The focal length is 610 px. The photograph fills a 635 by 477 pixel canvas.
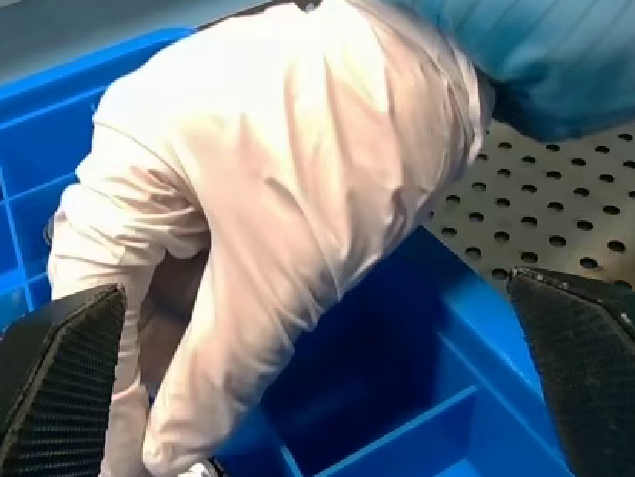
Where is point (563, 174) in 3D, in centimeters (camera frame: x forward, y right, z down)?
(29.0, 11.3, -3.0)

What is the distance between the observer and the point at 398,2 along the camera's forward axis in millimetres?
131

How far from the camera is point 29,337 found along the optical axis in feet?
0.252

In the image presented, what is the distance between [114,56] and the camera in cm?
30.0

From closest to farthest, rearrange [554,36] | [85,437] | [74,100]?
[85,437] < [554,36] < [74,100]

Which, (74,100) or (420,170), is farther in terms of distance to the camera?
(74,100)

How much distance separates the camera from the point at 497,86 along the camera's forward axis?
0.145m

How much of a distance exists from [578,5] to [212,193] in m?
0.080

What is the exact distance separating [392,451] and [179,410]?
61 mm

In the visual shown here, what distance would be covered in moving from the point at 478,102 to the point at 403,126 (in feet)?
0.067

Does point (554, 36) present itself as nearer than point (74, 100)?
Yes

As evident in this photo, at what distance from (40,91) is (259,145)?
21.7 centimetres

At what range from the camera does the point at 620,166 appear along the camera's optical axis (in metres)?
0.290

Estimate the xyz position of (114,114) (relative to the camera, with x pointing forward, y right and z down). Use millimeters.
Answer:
(128, -45, -27)

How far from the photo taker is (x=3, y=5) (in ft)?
1.753

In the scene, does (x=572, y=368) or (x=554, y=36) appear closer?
(x=572, y=368)

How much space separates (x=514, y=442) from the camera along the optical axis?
0.156m

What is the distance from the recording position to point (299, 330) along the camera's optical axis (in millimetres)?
131

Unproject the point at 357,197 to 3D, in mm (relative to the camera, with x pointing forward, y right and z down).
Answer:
(125, 8, -8)

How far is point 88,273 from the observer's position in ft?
0.426

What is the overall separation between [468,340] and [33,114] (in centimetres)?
24.0

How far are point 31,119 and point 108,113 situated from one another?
0.188m

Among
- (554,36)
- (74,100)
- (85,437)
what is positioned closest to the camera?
(85,437)
